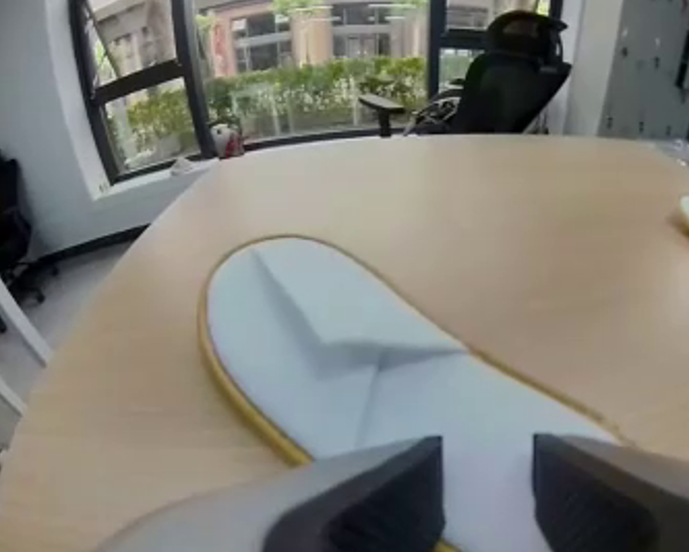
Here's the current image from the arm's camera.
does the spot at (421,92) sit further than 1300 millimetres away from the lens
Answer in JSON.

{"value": true}

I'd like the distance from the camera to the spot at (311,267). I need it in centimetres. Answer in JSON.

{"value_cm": 17.0}

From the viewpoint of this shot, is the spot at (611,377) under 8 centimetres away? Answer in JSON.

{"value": false}

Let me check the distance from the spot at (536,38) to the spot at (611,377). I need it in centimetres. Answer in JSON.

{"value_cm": 104.5}

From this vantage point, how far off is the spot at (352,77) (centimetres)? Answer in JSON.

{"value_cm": 204.2}

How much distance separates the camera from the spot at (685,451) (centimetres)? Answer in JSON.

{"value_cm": 6.3}

